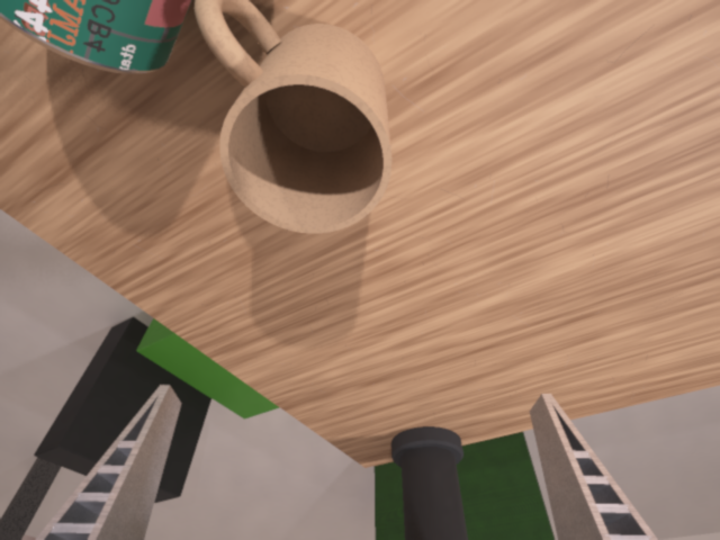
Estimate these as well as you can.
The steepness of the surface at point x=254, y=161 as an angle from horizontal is 90°.
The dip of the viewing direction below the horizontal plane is 48°.
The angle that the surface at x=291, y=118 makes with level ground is 0°.
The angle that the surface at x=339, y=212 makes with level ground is 90°.
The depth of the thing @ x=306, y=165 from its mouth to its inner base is 3.1 inches.
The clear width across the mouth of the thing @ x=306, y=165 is 2.5 inches.
